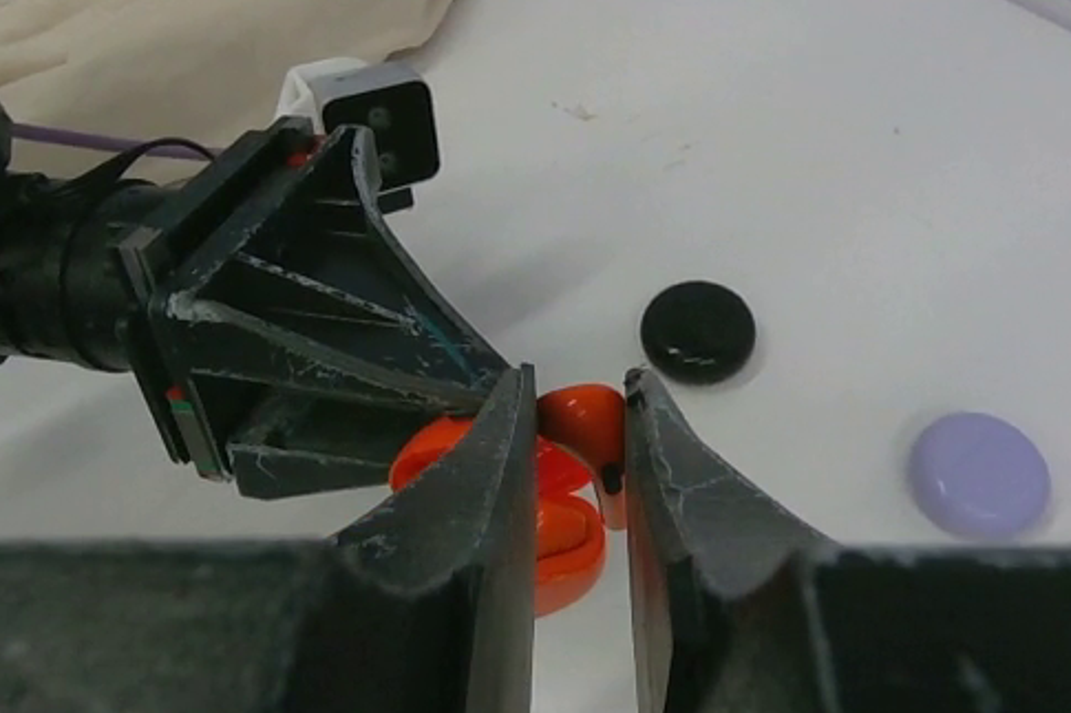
- In a per-half count of items, which half's total, right or left, does the lilac disc at (981, 482) not add to? Return JSON.
- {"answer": "left"}
- Would a left-to-right scan of this photo reach the black disc at (696, 327) before the lilac disc at (981, 482)? Return JSON.
- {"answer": "yes"}
